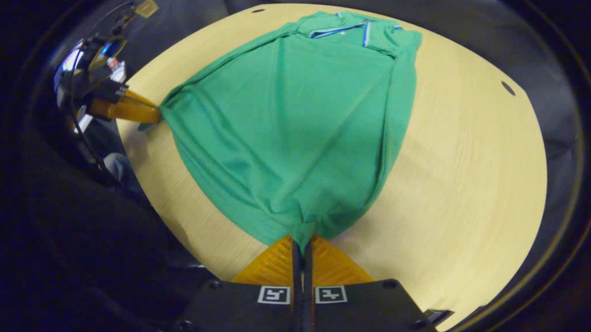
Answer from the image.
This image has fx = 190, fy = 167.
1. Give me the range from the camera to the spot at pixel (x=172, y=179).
18.1 cm
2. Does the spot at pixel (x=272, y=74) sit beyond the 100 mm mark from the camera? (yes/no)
yes
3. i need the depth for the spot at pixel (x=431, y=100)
17.4 cm
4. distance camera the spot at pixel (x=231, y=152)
17.3 cm
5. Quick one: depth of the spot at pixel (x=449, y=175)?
13.3 cm
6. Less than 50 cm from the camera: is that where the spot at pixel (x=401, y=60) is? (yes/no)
yes
